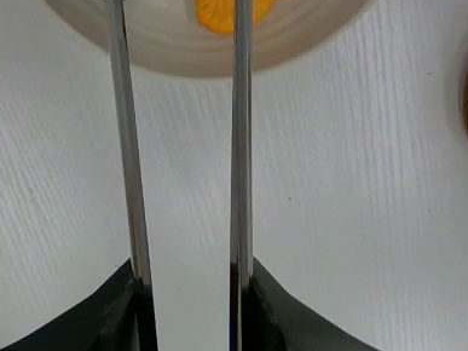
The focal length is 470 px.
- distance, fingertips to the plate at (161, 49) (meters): 0.136
